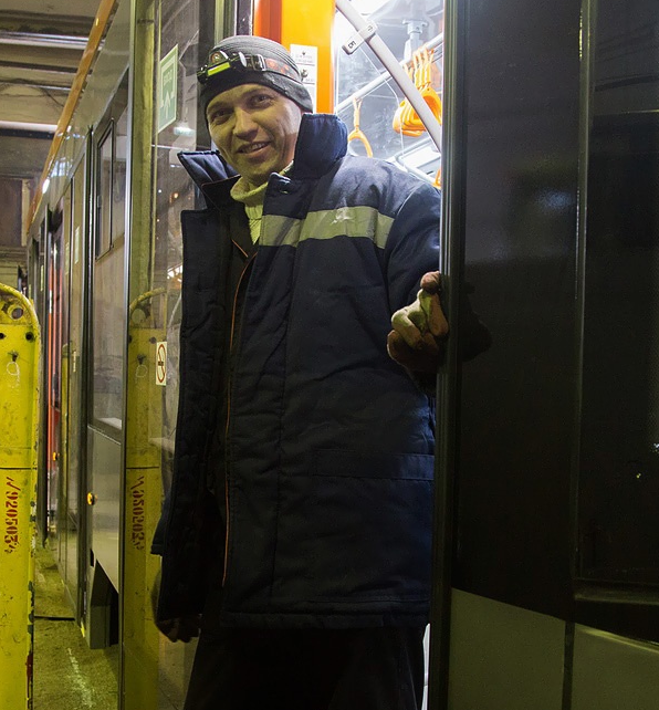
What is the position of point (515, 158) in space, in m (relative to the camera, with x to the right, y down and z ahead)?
(0.19, -0.20, 0.97)

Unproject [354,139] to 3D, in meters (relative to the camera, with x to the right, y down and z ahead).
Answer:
(0.11, -0.92, 4.16)

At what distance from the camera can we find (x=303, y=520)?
1.48 meters

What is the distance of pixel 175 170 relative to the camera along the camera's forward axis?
2.55 meters

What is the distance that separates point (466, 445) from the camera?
3.34 ft

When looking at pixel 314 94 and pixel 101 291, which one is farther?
pixel 101 291

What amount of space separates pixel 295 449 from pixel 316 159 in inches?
19.6

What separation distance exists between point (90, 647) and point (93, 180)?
2306mm

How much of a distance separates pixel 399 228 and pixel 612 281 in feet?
2.32

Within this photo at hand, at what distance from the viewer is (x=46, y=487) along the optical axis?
7971 mm

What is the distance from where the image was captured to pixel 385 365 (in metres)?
1.52

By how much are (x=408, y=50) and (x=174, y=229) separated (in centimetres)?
180

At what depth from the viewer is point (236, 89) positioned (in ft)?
5.73

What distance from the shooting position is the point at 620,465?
846 mm

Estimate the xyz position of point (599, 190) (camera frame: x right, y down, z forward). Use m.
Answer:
(0.25, -0.15, 0.87)

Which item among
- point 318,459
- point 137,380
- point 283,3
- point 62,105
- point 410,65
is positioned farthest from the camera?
point 62,105

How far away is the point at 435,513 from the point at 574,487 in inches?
8.9

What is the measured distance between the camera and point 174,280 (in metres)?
2.50

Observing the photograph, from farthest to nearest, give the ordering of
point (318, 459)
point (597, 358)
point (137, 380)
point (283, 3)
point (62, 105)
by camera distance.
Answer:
point (62, 105), point (137, 380), point (283, 3), point (318, 459), point (597, 358)

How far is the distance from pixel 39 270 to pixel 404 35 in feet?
15.5

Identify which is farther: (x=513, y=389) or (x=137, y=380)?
(x=137, y=380)

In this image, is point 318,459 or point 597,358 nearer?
point 597,358

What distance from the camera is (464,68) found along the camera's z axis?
106 cm
